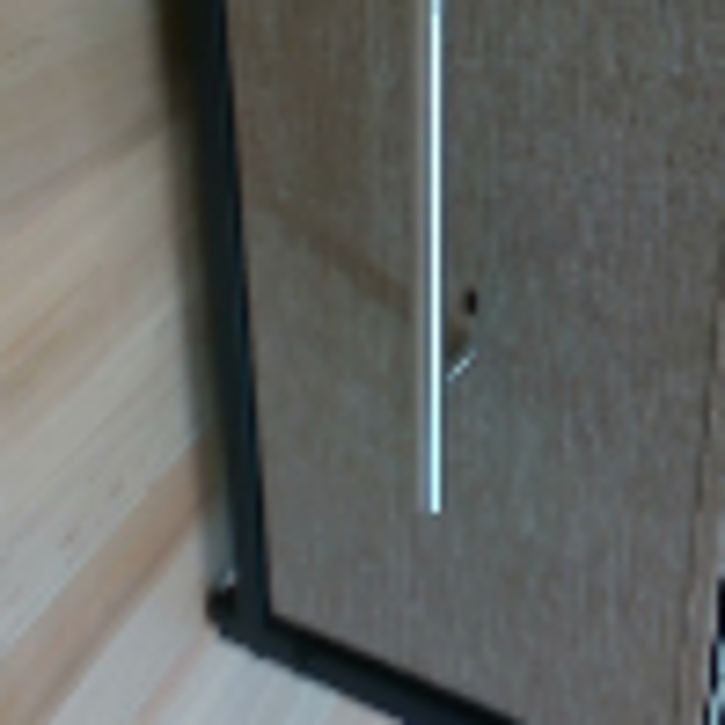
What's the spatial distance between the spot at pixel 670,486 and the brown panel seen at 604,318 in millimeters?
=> 51 millimeters
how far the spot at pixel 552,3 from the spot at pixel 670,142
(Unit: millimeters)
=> 49 millimeters
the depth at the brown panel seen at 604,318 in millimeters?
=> 309 millimeters
